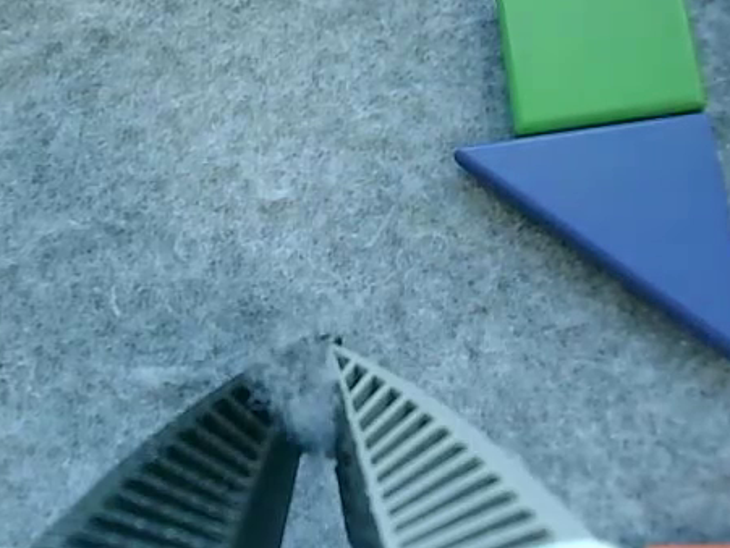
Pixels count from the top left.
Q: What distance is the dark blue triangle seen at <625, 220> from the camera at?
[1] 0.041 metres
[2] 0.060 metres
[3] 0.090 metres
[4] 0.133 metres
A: 4
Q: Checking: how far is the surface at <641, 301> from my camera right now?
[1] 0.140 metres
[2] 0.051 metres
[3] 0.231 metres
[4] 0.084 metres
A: 1
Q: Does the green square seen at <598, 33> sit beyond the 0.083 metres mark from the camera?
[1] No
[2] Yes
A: 2
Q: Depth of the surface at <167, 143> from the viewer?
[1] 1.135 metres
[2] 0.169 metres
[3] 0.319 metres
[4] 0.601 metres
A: 2
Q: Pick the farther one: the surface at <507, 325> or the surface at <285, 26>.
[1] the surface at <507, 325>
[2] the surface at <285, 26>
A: 2
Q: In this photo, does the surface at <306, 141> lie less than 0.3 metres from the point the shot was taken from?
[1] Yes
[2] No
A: 1
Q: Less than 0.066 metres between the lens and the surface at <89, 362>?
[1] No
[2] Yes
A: 1
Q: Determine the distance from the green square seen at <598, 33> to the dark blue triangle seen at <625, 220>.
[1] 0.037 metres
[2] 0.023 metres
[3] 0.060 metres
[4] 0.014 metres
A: 1
